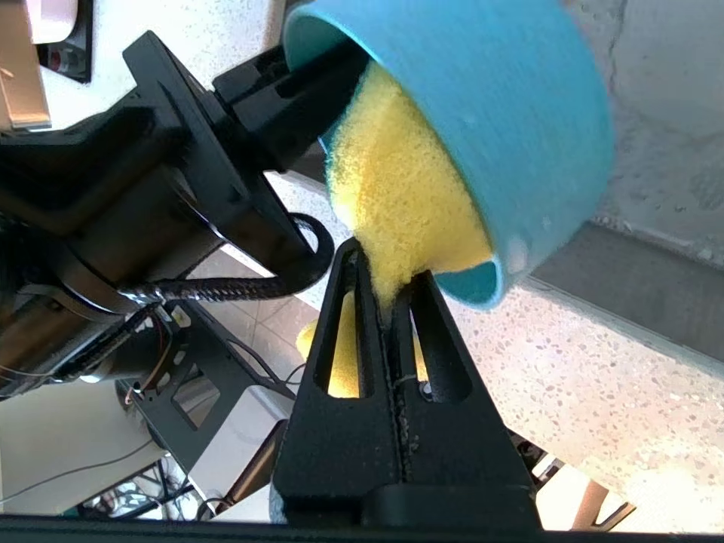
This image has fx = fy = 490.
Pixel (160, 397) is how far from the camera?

58.0 centimeters

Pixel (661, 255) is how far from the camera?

45.9 centimeters

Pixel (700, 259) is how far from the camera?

44.3 centimeters

